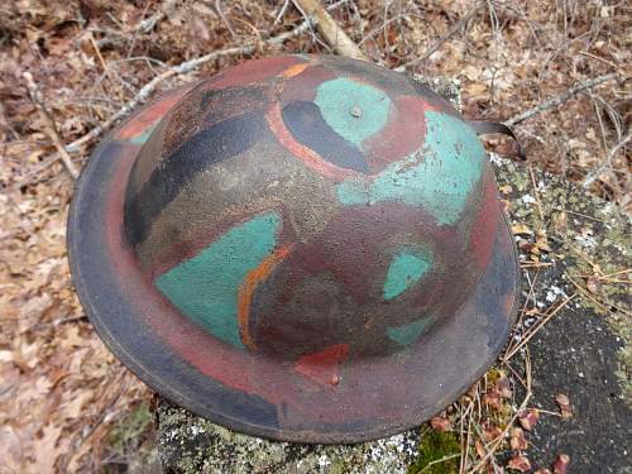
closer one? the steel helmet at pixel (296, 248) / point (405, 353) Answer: the steel helmet at pixel (296, 248)
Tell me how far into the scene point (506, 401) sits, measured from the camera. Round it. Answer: 61 cm
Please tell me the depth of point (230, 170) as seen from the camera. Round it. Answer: 43 cm
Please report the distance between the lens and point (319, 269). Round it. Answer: 43 cm
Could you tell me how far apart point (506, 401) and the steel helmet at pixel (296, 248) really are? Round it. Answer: 29 cm
